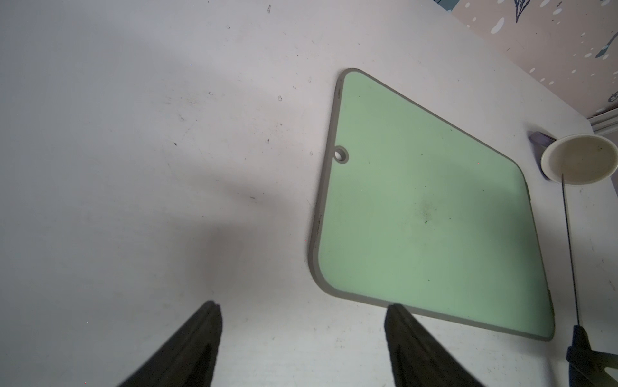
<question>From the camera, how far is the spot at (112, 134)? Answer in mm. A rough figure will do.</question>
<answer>147</answer>
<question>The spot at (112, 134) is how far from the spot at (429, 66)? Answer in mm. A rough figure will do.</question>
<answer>404</answer>
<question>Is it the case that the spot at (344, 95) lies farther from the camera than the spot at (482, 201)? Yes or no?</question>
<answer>No.</answer>
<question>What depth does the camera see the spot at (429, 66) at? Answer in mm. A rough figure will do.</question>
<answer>338</answer>
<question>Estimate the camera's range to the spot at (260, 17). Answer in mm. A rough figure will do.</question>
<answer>229</answer>
